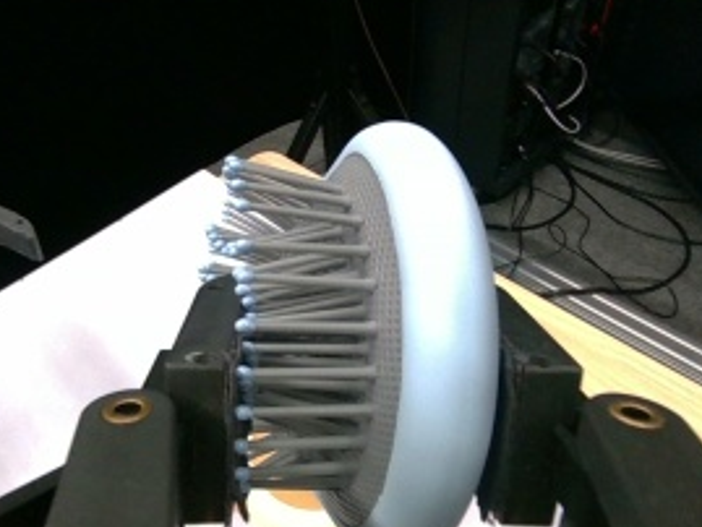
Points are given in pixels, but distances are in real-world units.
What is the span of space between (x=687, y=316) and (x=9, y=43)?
5.017 feet

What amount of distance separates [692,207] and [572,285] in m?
0.444

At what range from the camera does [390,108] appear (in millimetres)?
1601

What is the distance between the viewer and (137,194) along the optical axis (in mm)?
1348

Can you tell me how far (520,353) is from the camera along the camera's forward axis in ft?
0.259

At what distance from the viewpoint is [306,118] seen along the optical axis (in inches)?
61.18

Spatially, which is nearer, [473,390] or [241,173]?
[473,390]

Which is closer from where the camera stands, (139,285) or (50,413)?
(50,413)

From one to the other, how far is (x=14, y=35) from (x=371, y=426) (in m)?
1.185

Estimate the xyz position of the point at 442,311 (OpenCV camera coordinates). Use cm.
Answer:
(1.2, 0.6, 7.5)

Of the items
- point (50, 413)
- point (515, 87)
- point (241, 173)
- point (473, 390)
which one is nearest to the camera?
point (473, 390)

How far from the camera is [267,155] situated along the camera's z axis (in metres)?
0.754

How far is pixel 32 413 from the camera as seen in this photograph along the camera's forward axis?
460mm

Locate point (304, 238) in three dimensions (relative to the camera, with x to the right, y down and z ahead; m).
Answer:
(-0.008, -0.004, 0.092)

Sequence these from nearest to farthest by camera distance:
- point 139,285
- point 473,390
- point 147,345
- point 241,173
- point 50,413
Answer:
point 473,390, point 241,173, point 50,413, point 147,345, point 139,285

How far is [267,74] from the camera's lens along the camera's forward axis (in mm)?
1468

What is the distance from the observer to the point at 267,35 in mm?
1402

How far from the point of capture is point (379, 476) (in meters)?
0.081

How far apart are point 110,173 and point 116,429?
1.340 metres

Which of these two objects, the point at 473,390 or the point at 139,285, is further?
the point at 139,285

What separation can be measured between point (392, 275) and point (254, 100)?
1477mm

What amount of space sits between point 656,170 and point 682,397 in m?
1.432

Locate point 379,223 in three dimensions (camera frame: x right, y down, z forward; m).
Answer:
(0.004, -0.006, 0.091)
